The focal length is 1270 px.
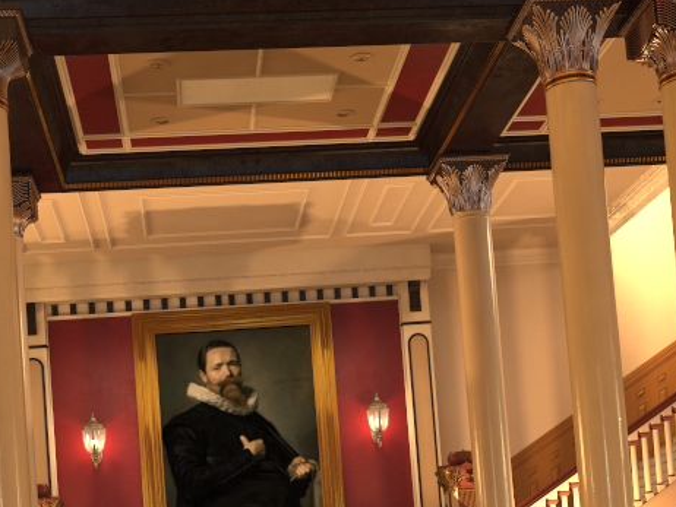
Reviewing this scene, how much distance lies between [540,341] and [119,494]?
5913 millimetres

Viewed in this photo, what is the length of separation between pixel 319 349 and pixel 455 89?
606cm

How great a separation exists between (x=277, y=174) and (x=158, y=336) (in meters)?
4.68

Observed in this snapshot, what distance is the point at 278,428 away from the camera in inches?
638

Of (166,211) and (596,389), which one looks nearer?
(596,389)

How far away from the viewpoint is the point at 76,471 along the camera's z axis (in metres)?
15.8

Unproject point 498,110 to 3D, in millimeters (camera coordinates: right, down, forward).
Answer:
(1320, -1161, 11017)

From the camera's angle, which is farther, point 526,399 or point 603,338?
point 526,399

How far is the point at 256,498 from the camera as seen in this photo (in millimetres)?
15937

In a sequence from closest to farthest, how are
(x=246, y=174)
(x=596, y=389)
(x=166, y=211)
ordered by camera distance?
(x=596, y=389) → (x=246, y=174) → (x=166, y=211)

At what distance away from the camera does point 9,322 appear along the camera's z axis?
26.8ft

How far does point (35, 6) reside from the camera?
889 cm

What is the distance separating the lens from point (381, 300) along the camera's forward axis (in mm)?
16791

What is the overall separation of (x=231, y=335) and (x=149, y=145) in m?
4.88

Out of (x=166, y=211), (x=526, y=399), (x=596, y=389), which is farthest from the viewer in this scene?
(x=526, y=399)

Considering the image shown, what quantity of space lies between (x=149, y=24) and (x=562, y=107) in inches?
111

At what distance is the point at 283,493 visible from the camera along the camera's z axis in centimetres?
1600

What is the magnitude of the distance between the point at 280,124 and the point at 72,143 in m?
1.84

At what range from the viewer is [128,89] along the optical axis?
10.8 m

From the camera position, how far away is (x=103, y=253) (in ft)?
51.9

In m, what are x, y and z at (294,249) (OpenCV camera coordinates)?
(-0.55, -0.03, 16.40)

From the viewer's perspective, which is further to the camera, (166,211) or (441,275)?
(441,275)

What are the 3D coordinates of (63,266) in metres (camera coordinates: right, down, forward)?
(-3.39, 0.19, 16.07)
